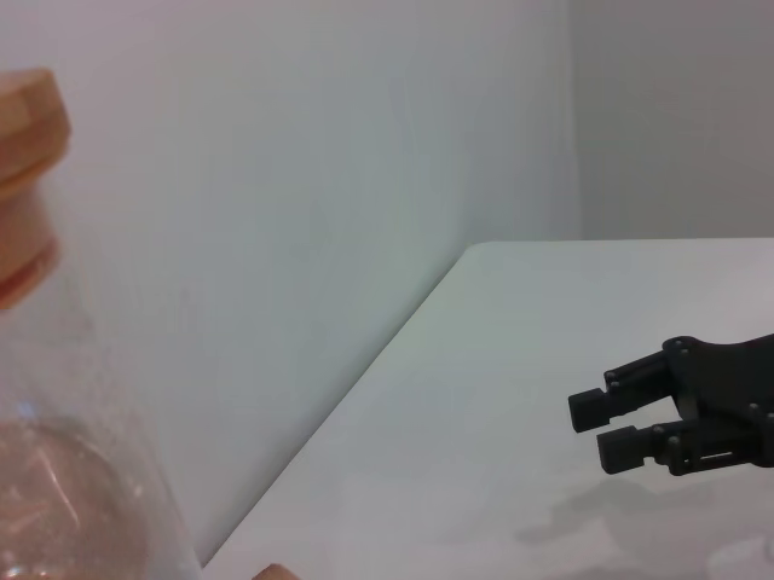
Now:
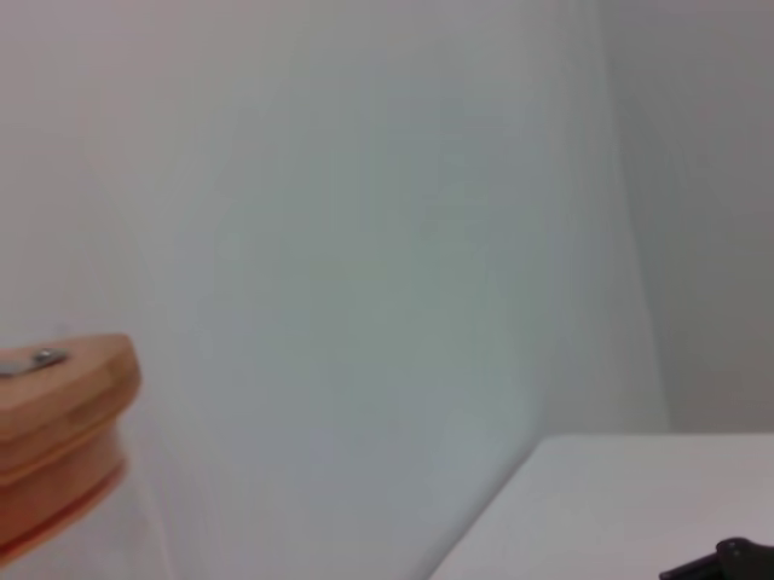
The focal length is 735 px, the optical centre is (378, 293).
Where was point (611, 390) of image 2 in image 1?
[540, 210]
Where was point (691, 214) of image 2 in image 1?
[636, 24]
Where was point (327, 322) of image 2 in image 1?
[259, 121]
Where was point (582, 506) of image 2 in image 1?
[515, 320]
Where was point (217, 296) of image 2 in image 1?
[130, 81]
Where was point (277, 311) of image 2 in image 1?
[202, 104]
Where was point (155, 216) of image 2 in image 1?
out of view
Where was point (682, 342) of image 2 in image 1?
[612, 162]
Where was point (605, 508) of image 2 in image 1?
[537, 321]
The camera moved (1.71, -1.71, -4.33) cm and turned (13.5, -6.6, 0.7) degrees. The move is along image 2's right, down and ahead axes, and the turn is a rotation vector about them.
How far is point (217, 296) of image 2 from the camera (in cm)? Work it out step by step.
Same point in image 1: (130, 81)
Lens distortion: small
Without the rotation = (130, 81) rotated by (-13.5, 6.6, -0.7) degrees = (227, 266)
Parallax in y = 266 - 296 = -30 px
Pixels from centre = 266 - 293 = -27 px
Depth = (focal length * move down - pixels from centre * move ahead) / parallax = (735 * (-1.71) - (-27) * (-4.33)) / (-30) = (-1256.85 - 116.91) / (-30) = -1373.76 / (-30) = 45.8 cm
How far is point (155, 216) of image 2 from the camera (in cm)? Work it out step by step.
Same point in image 1: out of view, so can't triangulate
Estimated depth ≈ 43.5 cm
